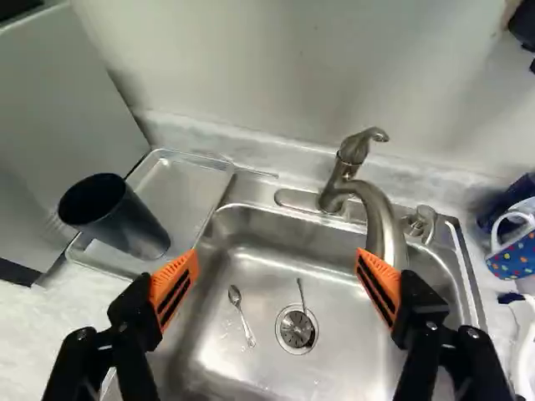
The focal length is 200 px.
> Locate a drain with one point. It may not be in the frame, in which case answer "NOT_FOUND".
(297,328)
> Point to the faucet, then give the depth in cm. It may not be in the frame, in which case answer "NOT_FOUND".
(380,220), 22.9 cm
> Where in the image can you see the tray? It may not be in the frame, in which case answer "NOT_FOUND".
(188,188)
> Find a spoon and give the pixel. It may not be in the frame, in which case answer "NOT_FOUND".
(234,294)
